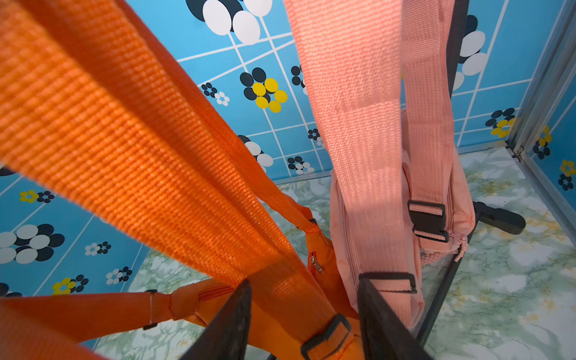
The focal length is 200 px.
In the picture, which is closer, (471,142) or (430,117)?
(430,117)

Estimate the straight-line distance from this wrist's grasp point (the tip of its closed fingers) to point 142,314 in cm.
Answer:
16.8

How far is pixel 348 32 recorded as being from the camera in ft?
0.26

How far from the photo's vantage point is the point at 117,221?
6.1 centimetres

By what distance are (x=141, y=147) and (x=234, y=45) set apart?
1.513ft

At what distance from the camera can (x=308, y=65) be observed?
0.09 metres

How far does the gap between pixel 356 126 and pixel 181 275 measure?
0.67m

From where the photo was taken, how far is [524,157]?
1.537ft

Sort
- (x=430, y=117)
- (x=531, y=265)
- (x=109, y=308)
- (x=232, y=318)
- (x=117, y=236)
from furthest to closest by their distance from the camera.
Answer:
(x=117, y=236) → (x=531, y=265) → (x=430, y=117) → (x=109, y=308) → (x=232, y=318)

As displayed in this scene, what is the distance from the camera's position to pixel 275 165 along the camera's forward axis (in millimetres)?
681

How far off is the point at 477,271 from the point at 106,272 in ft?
3.40

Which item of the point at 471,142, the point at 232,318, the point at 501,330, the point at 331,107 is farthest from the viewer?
the point at 471,142

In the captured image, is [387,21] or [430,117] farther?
[430,117]

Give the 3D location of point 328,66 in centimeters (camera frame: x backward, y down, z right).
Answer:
(-8.7, -4.4, 1.2)

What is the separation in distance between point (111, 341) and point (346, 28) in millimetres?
839

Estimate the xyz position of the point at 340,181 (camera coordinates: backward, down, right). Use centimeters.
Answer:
(-12.8, 0.3, 2.7)

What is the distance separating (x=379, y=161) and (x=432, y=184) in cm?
18.1

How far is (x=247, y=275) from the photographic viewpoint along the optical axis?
0.09 m

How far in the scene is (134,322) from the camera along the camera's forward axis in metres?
0.17

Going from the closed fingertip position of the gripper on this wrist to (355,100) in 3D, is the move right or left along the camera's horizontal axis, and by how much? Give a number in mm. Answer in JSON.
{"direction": "right", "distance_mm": 26}

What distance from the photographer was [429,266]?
0.39 m

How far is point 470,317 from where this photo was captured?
332 mm

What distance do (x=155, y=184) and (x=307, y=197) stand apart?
53.7 cm

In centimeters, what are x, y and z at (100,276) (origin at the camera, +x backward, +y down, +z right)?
(-66.5, 30.9, -65.8)

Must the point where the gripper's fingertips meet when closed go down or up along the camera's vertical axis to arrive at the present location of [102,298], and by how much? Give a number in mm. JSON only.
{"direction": "down", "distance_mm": 36}

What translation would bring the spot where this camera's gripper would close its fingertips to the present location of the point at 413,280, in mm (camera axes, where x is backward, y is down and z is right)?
(-69, 29, 92)
